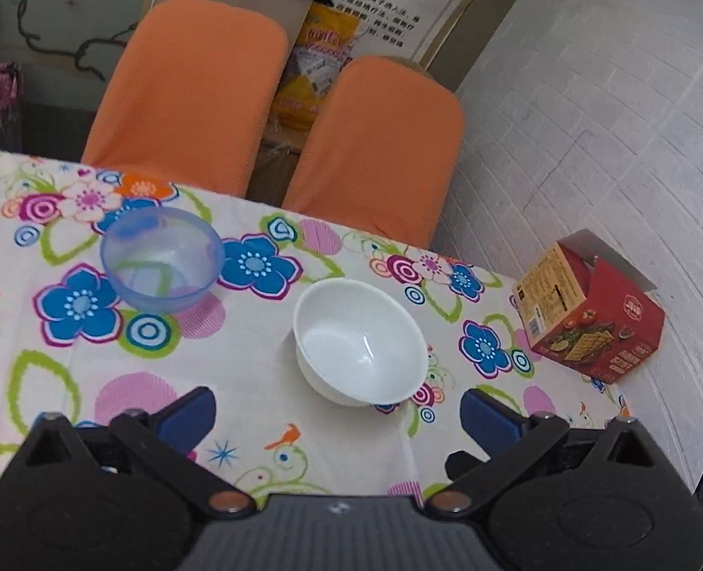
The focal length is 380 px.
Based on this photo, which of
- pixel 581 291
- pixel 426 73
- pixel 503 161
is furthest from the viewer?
pixel 426 73

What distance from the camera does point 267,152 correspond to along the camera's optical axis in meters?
0.991

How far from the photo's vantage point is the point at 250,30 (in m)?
0.608

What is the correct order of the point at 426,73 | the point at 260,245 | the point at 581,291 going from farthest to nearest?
the point at 426,73
the point at 581,291
the point at 260,245

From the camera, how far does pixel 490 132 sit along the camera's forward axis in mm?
987

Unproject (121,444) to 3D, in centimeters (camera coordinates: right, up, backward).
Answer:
(-5.5, -3.8, -7.2)

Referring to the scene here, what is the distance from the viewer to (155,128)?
659 mm

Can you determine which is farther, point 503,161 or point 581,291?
point 503,161

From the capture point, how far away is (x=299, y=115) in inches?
41.23

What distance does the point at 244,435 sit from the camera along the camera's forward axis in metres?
0.240

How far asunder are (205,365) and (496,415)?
218 millimetres

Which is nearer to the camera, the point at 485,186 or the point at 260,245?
the point at 260,245

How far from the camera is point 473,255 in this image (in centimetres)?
97.6

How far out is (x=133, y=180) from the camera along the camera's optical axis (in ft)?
1.156

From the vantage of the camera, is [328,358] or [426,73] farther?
[426,73]

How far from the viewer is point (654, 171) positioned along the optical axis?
51.5 centimetres

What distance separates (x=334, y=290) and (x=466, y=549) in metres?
0.279

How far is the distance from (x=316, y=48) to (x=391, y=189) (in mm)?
511

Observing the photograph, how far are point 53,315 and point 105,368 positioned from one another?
65 mm

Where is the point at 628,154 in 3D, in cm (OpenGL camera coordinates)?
(55.2, 26.7, -57.1)

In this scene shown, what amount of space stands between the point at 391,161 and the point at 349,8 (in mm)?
594

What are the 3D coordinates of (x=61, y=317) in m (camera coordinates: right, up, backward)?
(-0.218, -0.022, -0.223)

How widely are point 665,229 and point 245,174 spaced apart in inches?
32.18
